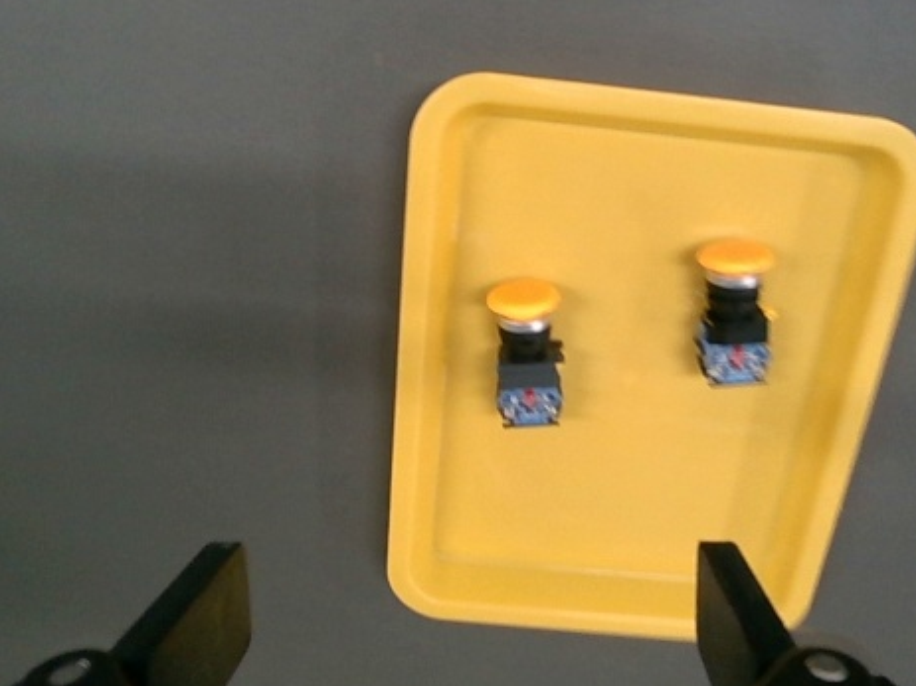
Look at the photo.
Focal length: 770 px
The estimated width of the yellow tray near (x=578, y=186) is 27 cm.
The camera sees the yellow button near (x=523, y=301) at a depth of 41 cm.
